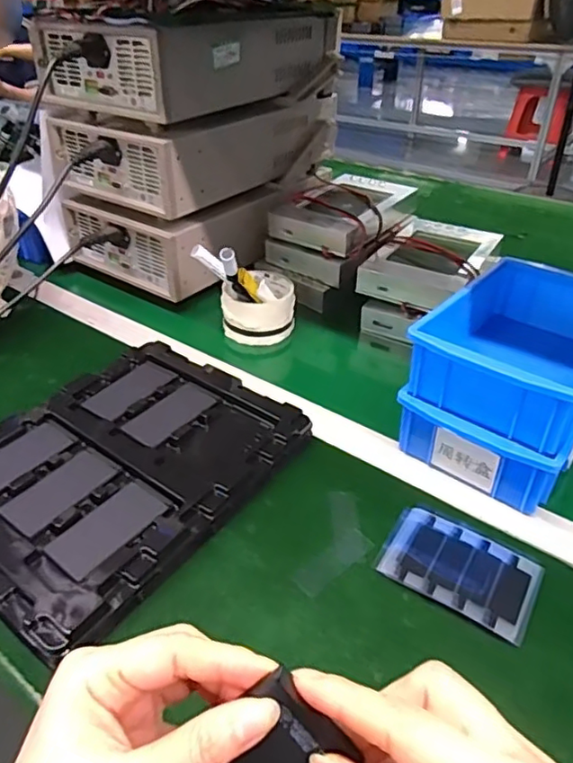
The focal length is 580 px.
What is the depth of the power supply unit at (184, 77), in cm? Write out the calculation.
Edge pixels: (38, 57), (334, 51)
True size ≈ 37.2 cm
Apparent size = √((334 − 38)² + (57 − 51)²) = 296 px
Distance = focal length × true size ÷ apparent size = 580 × 37.2 ÷ 296 = 72.9 cm
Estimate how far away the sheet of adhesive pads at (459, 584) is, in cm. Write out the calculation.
Edge pixels: (390, 533), (532, 609)
True size ≈ 11.6 cm
Apparent size = √((532 − 390)² + (609 − 533)²) = 161 px
Distance = focal length × true size ÷ apparent size = 580 × 11.6 ÷ 161 = 41.8 cm
